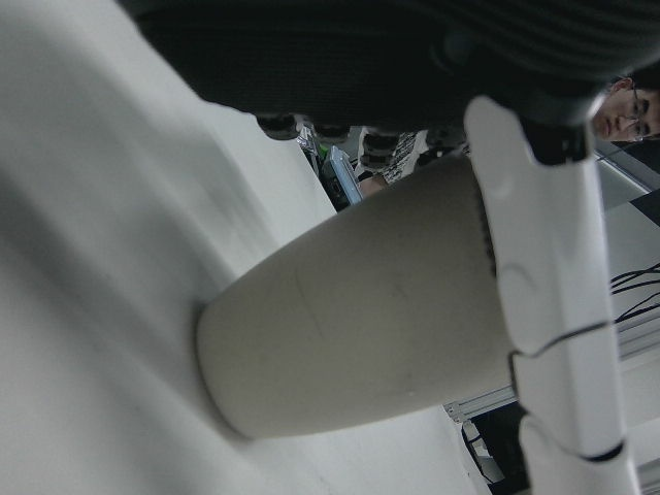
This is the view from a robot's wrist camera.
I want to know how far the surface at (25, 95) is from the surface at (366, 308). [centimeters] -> Approx. 11.5 cm.
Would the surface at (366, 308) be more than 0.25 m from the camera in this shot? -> No.
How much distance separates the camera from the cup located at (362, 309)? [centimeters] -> Approx. 13.5 cm.
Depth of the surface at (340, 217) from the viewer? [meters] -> Approx. 0.148 m.
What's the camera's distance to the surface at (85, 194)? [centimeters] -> Approx. 14.4 cm.
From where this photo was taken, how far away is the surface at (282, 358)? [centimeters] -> Approx. 14.6 cm.
